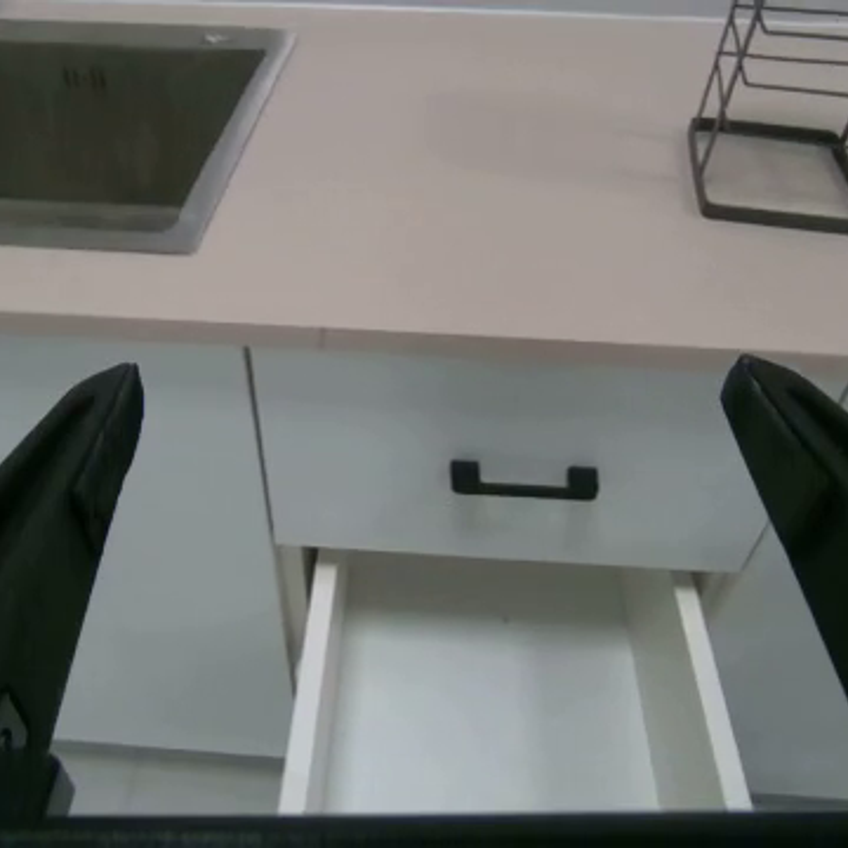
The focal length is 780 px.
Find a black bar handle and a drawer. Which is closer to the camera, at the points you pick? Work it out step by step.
Black bar handle: pixel (583, 479), depth ≈ 54.1 cm
Drawer: pixel (509, 686), depth ≈ 73.2 cm
Depths: 54.1 < 73.2
Closer: black bar handle
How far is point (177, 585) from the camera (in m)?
0.669
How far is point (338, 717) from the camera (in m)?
0.708
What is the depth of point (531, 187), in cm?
58.0
